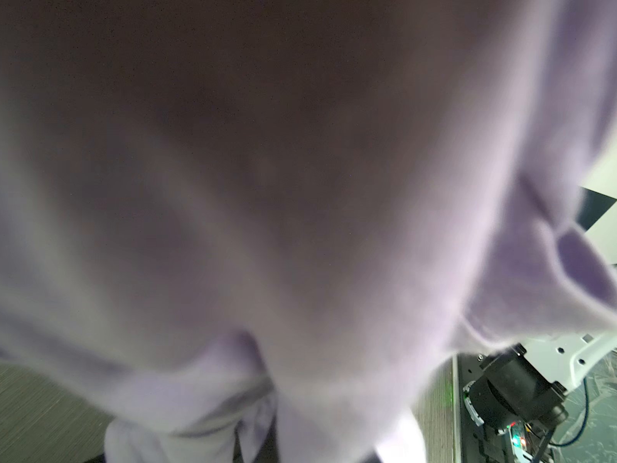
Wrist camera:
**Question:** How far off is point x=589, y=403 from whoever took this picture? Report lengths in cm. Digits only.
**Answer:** 48.0

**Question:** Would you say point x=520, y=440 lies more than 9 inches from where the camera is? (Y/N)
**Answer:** Y

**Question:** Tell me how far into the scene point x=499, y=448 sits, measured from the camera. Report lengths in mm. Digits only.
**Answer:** 389

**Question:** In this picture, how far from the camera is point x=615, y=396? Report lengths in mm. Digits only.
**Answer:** 511

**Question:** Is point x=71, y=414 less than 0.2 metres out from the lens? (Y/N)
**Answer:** N

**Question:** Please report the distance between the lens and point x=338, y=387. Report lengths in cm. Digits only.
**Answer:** 6.5

